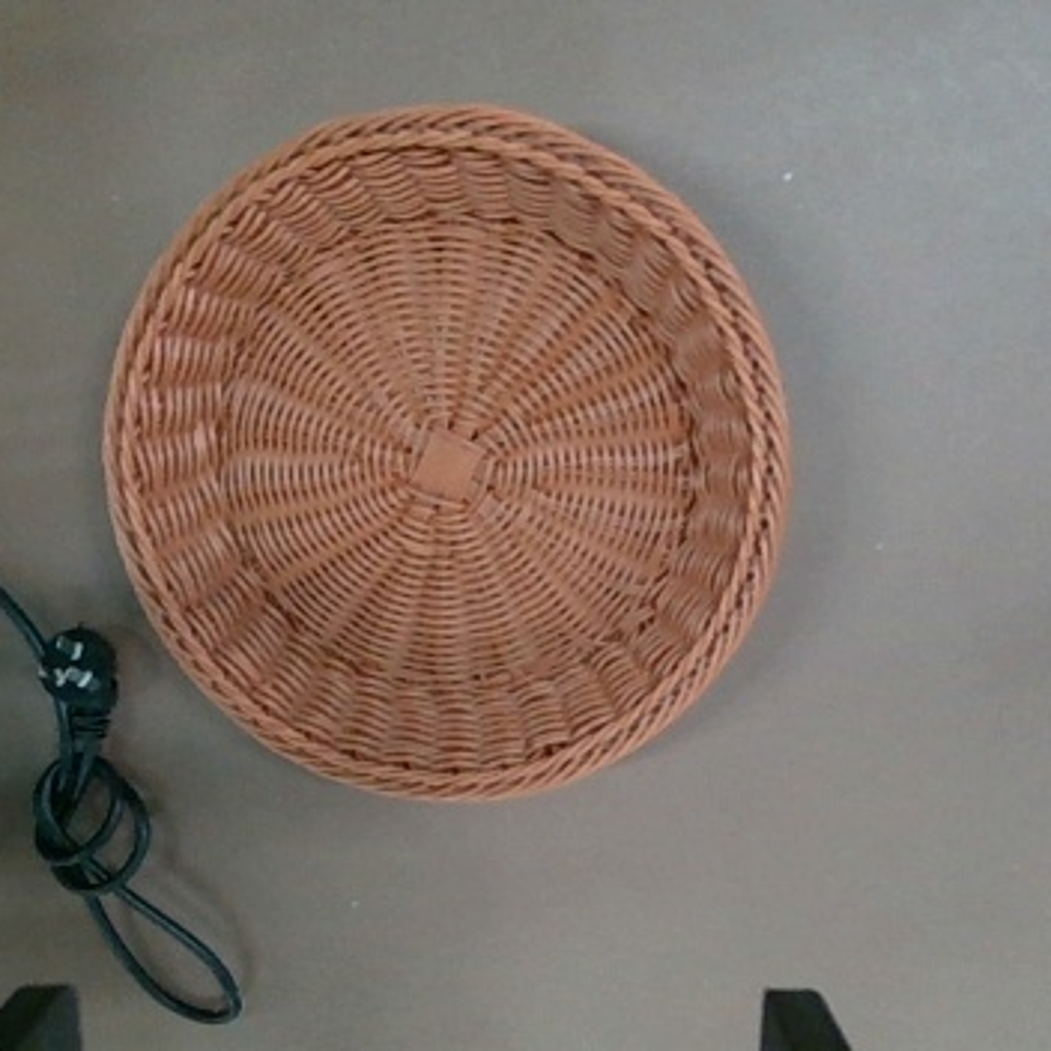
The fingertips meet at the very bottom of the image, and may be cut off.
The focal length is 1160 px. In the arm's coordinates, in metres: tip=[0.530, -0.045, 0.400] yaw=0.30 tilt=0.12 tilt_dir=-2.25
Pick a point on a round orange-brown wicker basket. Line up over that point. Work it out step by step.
Round orange-brown wicker basket: at (443, 434)
Spot straight below the gripper: (567, 557)
Error right in the picture: about -0.056 m
Error up in the picture: about 0.057 m
Picture right, in the arm's axes = (cos(yaw), sin(yaw)) = (cos(0.30), sin(0.30)) = (0.955, 0.296)
Picture up, in the arm's axes = (-sin(yaw), cos(yaw)) = (-0.296, 0.955)
Move = error right * picture right + error up * picture up = -0.056 * (0.955, 0.296) + 0.057 * (-0.296, 0.955) = (-0.070, 0.038) m
New position = tip + move = (0.530, -0.045) + (-0.070, 0.038) = (0.460, -0.007) m
Length of the move = sqrt((-0.070)^2 + 0.038^2) = 0.080 m
Already lined up (within 0.02 m)? 0.080 >= 0.02, so no
